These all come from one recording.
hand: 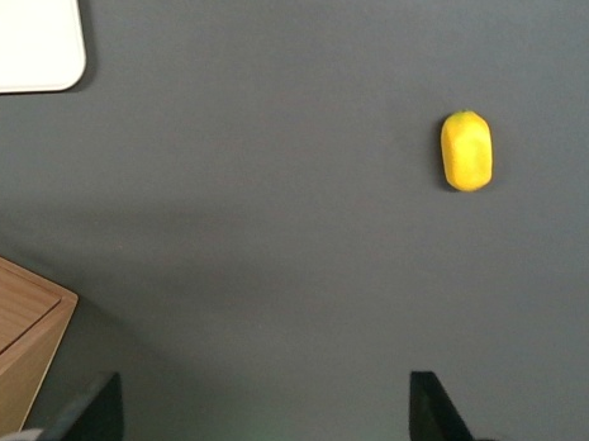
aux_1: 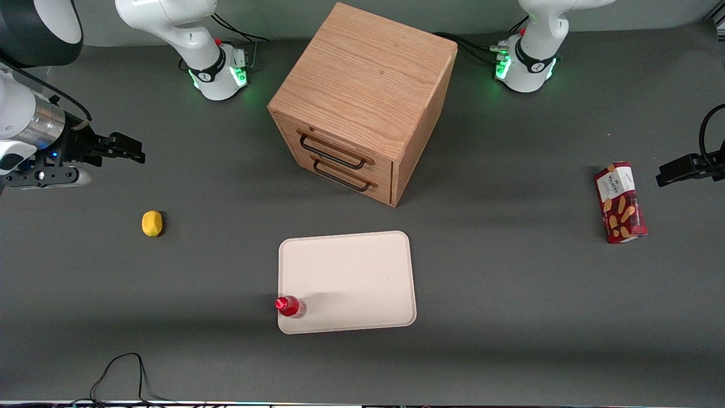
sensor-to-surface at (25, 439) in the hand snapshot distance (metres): 0.107
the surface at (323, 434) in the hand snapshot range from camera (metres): 0.636
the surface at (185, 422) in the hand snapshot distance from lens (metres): 0.636
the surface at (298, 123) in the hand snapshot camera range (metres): 0.514
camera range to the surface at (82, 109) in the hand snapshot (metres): 0.515
